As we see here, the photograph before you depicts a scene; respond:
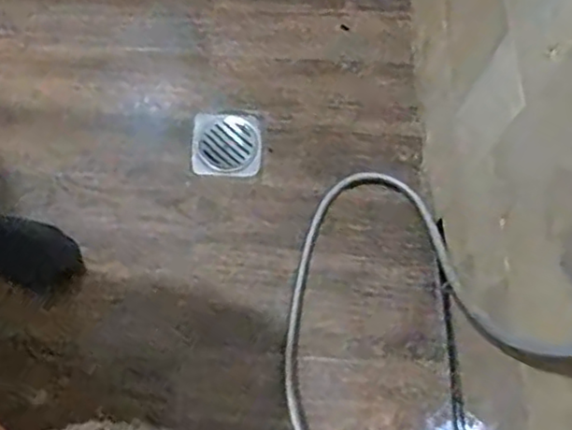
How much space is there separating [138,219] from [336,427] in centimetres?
40.3

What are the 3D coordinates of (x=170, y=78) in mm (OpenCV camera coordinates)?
(-196, -232, 1100)

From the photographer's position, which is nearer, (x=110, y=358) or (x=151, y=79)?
(x=110, y=358)

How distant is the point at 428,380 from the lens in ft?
3.095

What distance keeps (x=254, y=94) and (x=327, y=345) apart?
42.6cm

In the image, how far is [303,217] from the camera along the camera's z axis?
1032 mm

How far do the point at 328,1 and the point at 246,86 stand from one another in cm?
24.3

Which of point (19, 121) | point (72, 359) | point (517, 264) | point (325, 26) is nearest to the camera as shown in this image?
point (517, 264)

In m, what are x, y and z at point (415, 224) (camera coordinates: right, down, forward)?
(0.191, 0.013, 1.018)

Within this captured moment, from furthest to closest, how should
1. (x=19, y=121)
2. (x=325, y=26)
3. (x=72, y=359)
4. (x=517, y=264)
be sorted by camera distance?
(x=325, y=26), (x=19, y=121), (x=72, y=359), (x=517, y=264)

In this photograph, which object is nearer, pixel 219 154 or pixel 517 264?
pixel 517 264

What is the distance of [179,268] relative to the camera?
3.164ft

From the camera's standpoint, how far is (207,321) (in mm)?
948

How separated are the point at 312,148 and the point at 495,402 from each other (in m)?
0.449

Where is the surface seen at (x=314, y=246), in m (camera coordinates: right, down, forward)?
(0.042, 0.046, 1.025)

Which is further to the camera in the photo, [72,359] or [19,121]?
[19,121]

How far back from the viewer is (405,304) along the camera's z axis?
3.235 ft

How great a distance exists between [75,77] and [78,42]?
75mm

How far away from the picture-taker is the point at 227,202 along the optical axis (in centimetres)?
102.7

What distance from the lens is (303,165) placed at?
1.077 meters

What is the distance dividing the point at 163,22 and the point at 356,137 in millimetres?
398

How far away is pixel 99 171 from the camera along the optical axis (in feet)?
3.359

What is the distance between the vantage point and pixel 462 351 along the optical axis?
3.102 ft
